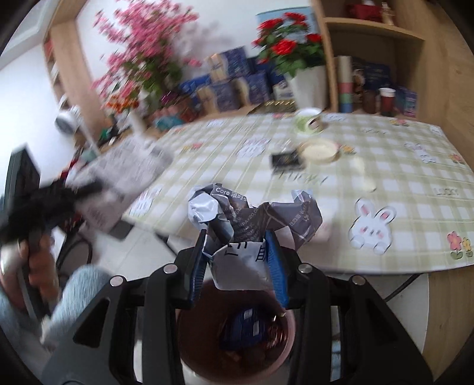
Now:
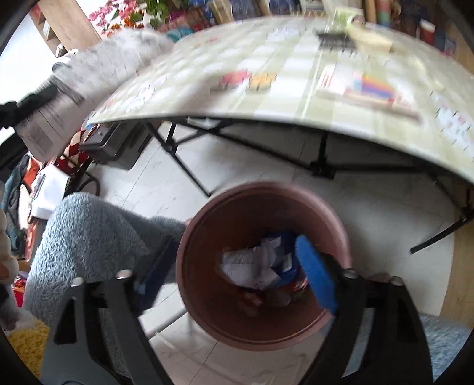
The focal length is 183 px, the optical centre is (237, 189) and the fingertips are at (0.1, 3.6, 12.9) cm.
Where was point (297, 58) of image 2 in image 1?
[253, 190]
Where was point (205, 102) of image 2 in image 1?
[191, 231]
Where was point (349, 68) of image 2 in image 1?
[288, 198]
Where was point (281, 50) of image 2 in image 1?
[245, 177]
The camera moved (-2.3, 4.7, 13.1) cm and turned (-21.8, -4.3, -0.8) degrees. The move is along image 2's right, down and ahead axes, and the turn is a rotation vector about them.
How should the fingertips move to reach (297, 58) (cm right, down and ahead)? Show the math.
Same point in image 1: (253, 190)
Lens distortion: too large to triangulate
Depth by eye ≈ 18.4 cm
Right of the camera ≈ 7.9 cm
Down from the camera ≈ -17.2 cm
From the fingertips = (right, down, depth) − fingertips = (7.9, -17.2, 18.4) − (0.1, 3.6, 12.9) = (7.8, -20.8, 5.5) cm
Between the fingers? no
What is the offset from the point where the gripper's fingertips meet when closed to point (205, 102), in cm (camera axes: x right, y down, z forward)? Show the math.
Same point in image 1: (191, 231)
Lens distortion: too large to triangulate
Depth by eye ≈ 18.3 cm
Right of the camera ≈ -3.5 cm
Down from the camera ≈ -9.6 cm
From the fingertips = (right, down, depth) − fingertips = (-3.5, -9.6, 18.3) − (0.1, 3.6, 12.9) = (-3.6, -13.2, 5.4) cm
Between the fingers? no
